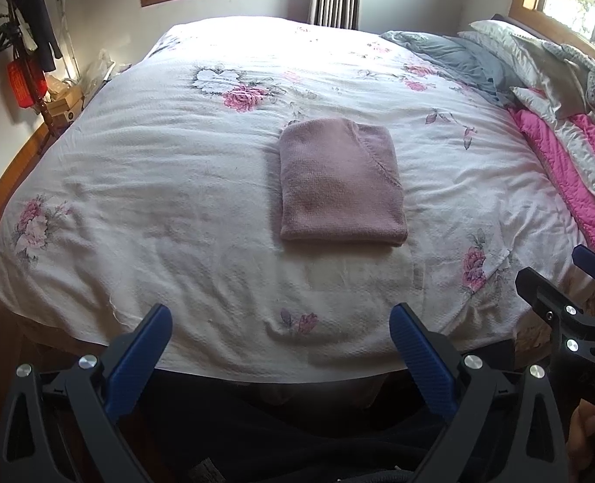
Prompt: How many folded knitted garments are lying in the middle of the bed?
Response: Only one

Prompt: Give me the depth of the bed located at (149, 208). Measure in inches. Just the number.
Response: 15.5

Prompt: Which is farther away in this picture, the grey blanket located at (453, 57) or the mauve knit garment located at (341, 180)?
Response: grey blanket

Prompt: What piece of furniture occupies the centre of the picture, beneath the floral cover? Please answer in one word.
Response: Bed

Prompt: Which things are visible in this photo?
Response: The photo shows a bed with a floral cover, a folded pink knit, pillows, a bright pink quilted cover, hanging clothes, a red bag and dark gripper parts with blue pads.

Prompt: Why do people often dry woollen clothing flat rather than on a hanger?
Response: Drying it flat helps to prevent the wet wool from stretching out of shape.

